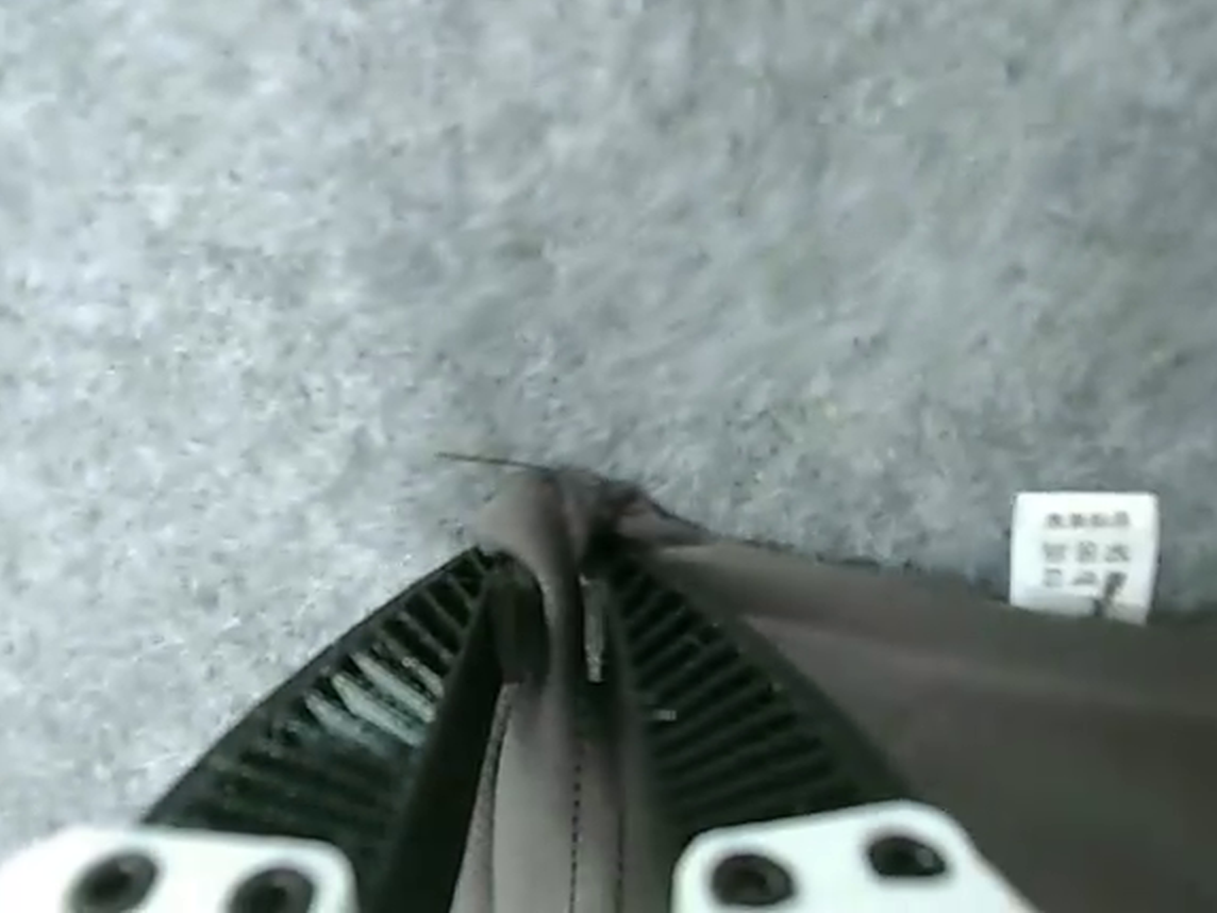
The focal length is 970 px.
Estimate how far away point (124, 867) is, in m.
0.073
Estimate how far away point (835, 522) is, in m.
0.116
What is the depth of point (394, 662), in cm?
10.2
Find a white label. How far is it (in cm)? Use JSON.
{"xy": [1084, 554], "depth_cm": 11.5}
